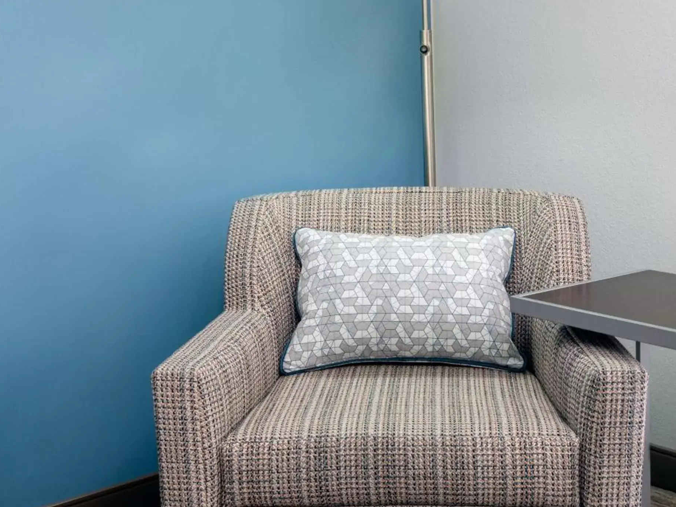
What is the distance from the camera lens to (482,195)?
7.52ft

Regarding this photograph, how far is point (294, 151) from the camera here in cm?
270

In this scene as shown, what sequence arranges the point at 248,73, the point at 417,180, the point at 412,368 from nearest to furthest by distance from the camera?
the point at 412,368 < the point at 248,73 < the point at 417,180

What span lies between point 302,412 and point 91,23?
105cm

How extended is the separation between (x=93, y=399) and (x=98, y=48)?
2.69ft

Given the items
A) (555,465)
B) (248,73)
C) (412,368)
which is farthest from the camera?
(248,73)

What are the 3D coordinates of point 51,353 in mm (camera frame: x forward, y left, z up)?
(2326, 646, -225)

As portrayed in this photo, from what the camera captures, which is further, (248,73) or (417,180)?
(417,180)

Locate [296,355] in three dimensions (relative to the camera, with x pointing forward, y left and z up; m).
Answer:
(2.07, 0.08, -0.21)

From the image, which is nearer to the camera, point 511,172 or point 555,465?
point 555,465

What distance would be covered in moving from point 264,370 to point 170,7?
37.2 inches

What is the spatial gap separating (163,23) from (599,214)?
1.20 metres

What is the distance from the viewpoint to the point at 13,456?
2.30 metres

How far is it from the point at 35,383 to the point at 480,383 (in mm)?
1018

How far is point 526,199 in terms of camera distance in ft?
7.35

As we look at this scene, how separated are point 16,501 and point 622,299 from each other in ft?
4.64

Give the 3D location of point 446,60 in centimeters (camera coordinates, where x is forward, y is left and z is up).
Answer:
(295, -32, 57)

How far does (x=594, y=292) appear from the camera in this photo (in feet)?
6.32

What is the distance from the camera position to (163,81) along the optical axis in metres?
2.42

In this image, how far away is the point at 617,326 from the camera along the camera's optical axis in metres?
1.69

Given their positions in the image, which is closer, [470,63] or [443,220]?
[443,220]

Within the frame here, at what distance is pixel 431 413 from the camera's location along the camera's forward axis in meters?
1.78

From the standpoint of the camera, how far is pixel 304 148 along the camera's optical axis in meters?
2.72
